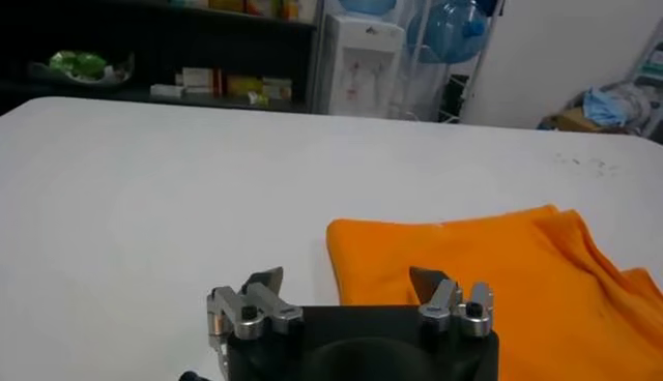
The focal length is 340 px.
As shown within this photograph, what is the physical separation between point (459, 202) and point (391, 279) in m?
0.18

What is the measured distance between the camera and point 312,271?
284mm

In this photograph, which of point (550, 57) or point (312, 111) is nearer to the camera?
point (312, 111)

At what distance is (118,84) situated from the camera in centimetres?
149.0

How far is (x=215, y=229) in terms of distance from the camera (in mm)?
312

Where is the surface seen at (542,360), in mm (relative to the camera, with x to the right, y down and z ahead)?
(145, 113, 233)

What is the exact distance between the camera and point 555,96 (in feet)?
7.11

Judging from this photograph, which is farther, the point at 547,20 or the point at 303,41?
the point at 547,20

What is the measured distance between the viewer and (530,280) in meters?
0.30

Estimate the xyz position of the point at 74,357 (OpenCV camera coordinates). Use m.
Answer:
(-0.152, 0.095, 0.200)

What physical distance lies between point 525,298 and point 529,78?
2.22 metres

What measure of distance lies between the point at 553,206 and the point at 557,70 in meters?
2.17

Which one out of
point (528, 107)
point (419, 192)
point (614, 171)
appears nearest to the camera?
point (419, 192)

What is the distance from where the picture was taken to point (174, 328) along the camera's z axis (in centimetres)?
22.4

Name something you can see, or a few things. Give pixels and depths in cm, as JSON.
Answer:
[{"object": "shirt", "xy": [497, 280], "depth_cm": 29.7}]

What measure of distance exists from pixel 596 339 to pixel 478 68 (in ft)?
5.28

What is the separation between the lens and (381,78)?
60.61 inches

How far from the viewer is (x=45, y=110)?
1.530 ft
